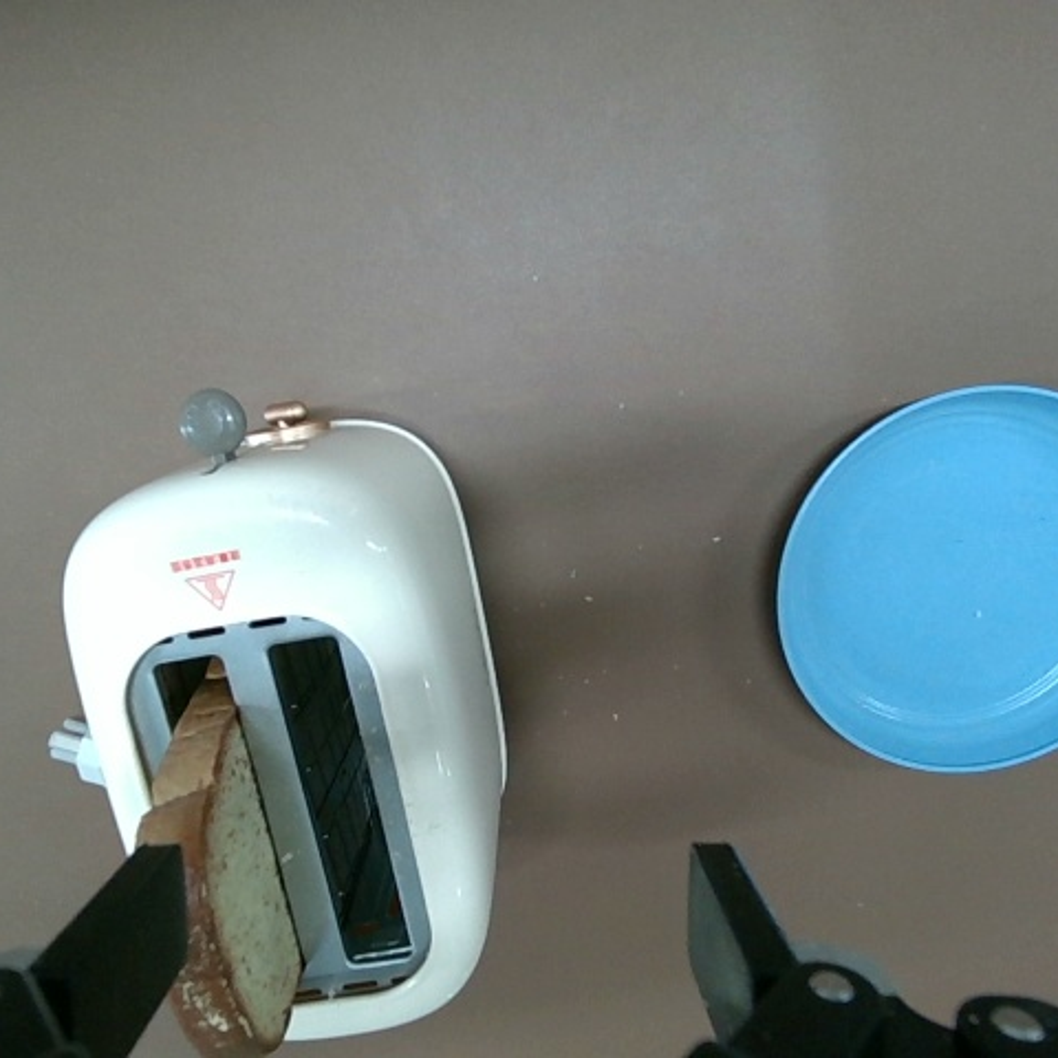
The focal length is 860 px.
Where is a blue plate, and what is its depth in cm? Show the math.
Pixel: (979, 589)
Edges: (980, 389), (980, 768)
Apparent size = 768 − 389 = 379 px
Real size ≈ 19.6 cm
Depth = focal length × real size ÷ apparent size = 860 × 19.6 ÷ 379 = 44.5 cm
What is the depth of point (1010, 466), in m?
0.423
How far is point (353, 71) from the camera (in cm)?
39.8
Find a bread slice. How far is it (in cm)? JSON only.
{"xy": [234, 990], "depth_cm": 25.4}
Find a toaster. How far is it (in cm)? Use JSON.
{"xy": [298, 563], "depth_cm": 28.1}
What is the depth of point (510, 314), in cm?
42.0
